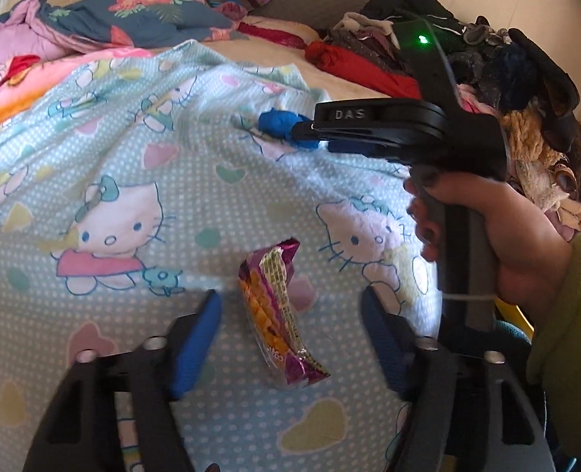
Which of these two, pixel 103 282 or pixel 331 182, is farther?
pixel 331 182

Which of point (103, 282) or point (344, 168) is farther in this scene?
point (344, 168)

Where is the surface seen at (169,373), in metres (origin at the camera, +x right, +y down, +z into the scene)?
(-0.038, 0.043, 0.063)

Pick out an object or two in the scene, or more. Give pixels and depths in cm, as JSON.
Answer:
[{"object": "blanket", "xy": [133, 169], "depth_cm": 16.6}]

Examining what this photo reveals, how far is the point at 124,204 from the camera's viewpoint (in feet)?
0.481

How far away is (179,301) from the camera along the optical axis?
0.402ft

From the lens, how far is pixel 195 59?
35.5cm

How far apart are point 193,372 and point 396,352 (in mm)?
70

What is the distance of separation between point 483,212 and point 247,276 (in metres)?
0.138

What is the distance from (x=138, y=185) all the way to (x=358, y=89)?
67.8 cm

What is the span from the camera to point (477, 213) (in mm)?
122

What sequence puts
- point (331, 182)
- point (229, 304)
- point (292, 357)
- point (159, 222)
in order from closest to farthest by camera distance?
point (292, 357) → point (229, 304) → point (159, 222) → point (331, 182)

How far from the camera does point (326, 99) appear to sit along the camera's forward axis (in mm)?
337

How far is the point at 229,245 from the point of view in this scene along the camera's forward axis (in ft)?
0.512

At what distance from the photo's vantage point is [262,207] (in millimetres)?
188

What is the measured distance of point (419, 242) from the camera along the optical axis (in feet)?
0.725

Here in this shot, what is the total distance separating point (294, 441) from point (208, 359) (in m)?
0.060

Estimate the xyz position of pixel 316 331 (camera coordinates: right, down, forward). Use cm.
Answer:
(1.4, 5.3, 13.3)
